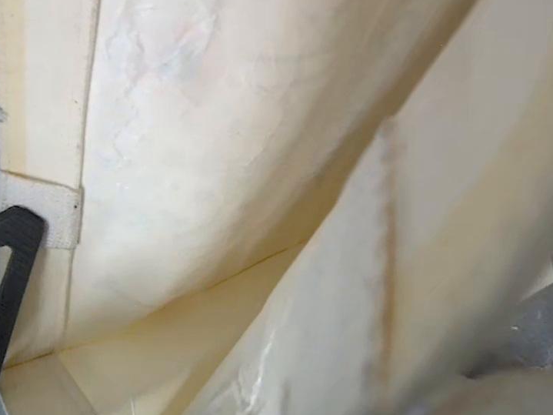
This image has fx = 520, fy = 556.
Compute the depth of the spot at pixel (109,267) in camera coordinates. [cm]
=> The camera is 24.9 centimeters from the spot at pixel (109,267).
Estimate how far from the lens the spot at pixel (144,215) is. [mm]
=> Depth: 223 millimeters.
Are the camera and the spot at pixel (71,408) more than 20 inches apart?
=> Nope.
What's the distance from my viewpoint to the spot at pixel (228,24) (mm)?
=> 145 millimeters or so.
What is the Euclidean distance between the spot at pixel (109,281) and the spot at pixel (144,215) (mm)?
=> ~51 millimeters
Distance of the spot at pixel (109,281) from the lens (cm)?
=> About 25.6 centimeters from the camera.
